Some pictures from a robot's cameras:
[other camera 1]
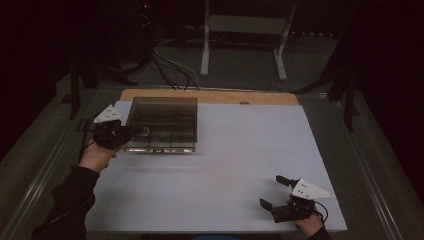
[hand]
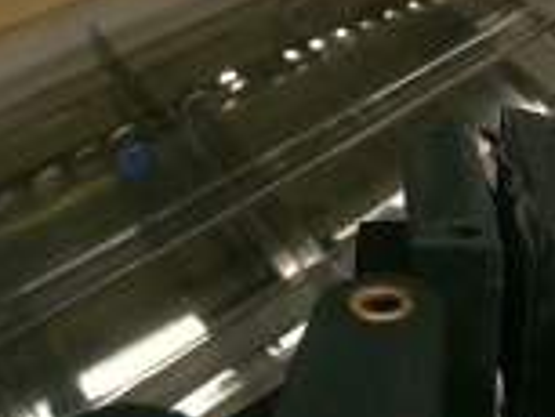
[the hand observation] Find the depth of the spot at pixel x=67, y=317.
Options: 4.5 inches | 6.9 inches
6.9 inches
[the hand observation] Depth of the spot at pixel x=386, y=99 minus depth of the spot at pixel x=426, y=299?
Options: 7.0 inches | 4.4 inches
4.4 inches
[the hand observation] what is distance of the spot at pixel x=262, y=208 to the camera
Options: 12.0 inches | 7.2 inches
7.2 inches
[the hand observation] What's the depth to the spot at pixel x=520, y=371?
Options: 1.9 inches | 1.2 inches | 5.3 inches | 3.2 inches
3.2 inches
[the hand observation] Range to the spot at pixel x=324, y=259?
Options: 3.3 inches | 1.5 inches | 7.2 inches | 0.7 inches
7.2 inches
